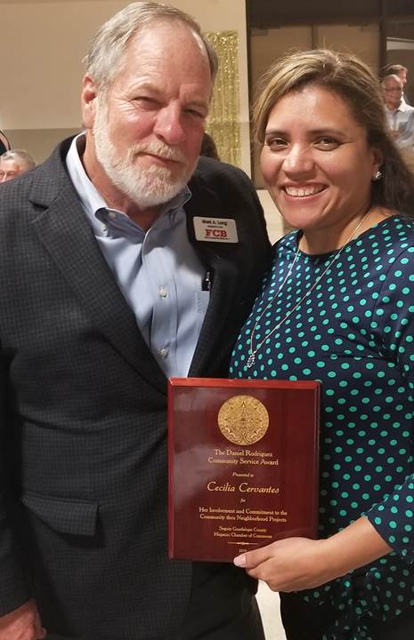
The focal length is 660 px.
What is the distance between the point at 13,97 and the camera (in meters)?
7.65

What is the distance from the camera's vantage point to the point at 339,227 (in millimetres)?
1333

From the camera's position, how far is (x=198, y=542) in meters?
1.24

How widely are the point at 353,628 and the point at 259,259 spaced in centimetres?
81

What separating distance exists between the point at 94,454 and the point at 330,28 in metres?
7.75

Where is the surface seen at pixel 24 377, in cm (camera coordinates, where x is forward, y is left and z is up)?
(132, 37, -11)

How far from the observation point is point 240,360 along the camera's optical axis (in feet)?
4.57

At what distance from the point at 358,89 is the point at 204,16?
6666 millimetres

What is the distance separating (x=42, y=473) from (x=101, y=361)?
0.28 meters

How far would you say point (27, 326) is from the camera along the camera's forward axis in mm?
1272

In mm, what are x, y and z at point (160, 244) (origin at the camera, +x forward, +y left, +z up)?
(1440, 101, 167)

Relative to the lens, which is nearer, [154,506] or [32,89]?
[154,506]

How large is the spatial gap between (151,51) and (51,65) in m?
6.86

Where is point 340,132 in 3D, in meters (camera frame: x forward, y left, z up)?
(1.26, -0.26, 0.36)

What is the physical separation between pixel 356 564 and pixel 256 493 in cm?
21

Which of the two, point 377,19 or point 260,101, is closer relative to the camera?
point 260,101

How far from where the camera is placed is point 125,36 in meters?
1.30

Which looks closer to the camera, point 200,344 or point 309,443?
point 309,443

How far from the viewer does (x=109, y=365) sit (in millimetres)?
1293

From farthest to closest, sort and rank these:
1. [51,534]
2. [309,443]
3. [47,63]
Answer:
[47,63] → [51,534] → [309,443]

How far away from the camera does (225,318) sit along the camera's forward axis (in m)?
1.43

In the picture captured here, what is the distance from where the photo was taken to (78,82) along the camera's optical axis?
7.51 metres

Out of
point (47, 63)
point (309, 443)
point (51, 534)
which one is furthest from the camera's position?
point (47, 63)
